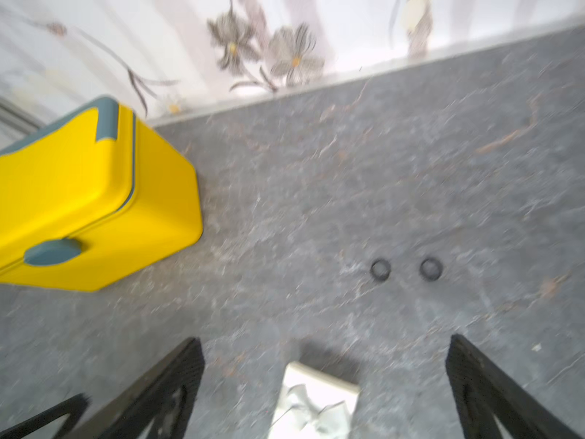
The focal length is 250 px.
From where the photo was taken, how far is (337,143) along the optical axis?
0.375 m

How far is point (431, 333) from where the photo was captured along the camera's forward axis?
0.250 meters

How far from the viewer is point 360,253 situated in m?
0.305

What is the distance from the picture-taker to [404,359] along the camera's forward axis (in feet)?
0.825

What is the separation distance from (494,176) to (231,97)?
45.4cm

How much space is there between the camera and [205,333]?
1.103 feet

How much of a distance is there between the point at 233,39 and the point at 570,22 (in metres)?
0.518

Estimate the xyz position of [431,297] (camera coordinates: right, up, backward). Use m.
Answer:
(0.154, -0.080, -0.261)

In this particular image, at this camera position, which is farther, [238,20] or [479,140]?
[238,20]

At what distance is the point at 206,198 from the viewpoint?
42.0 centimetres

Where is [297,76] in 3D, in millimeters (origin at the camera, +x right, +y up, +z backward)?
(10, 238, -440)

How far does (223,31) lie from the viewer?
0.392m

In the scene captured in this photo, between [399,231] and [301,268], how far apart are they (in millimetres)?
132

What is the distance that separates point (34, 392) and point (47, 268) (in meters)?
0.187

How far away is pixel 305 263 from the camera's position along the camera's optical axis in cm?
32.4

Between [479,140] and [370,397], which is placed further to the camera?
[479,140]

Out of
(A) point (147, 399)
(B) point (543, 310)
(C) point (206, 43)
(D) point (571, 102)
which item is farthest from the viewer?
(C) point (206, 43)

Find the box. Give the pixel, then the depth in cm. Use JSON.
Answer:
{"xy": [317, 399], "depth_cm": 23.5}
